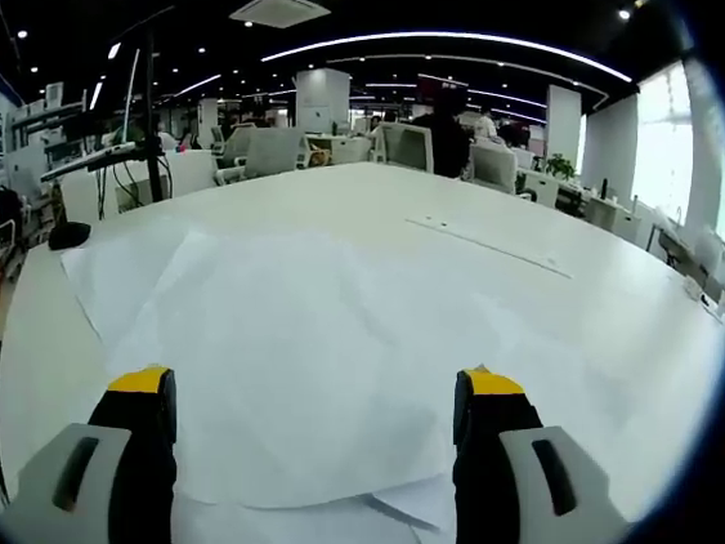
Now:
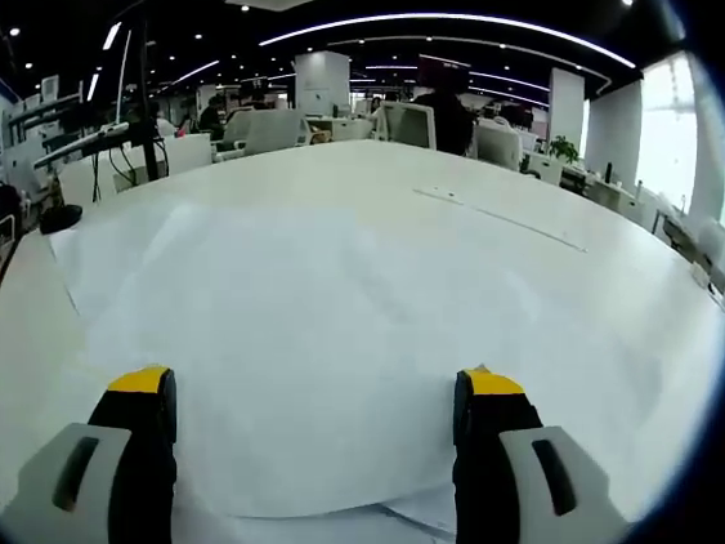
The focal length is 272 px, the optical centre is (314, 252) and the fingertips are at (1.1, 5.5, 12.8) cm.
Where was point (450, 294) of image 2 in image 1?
[436, 323]
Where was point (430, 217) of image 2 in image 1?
[421, 245]
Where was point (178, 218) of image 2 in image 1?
[184, 240]
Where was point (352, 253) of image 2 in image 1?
[346, 279]
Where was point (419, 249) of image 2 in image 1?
[409, 281]
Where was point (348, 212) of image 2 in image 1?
[346, 244]
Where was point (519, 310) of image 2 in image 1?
[501, 337]
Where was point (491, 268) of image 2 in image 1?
[475, 299]
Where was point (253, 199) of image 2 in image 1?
[257, 228]
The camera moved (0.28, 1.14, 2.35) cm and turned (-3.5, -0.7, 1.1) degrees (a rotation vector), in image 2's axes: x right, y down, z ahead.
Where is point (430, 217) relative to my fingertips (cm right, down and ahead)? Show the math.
Match in image 1: (421, 245)
Lens distortion: too large to triangulate
Depth by eye ≈ 29.3 cm
Right of the camera ≈ 13.4 cm
Down from the camera ≈ -4.1 cm
From the fingertips = (right, down, depth) - fingertips = (13.4, -4.1, 29.3) - (1.1, 5.5, 12.8) = (12.3, -9.6, 16.5) cm
Between the fingers? no
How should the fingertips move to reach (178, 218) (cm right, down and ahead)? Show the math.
Match in image 1: (184, 240)
Lens distortion: too large to triangulate
Depth by eye ≈ 29.7 cm
Right of the camera ≈ -16.5 cm
Down from the camera ≈ -4.1 cm
From the fingertips = (right, down, depth) - fingertips = (-16.5, -4.1, 29.7) - (1.1, 5.5, 12.8) = (-17.6, -9.6, 16.9) cm
Between the fingers? no
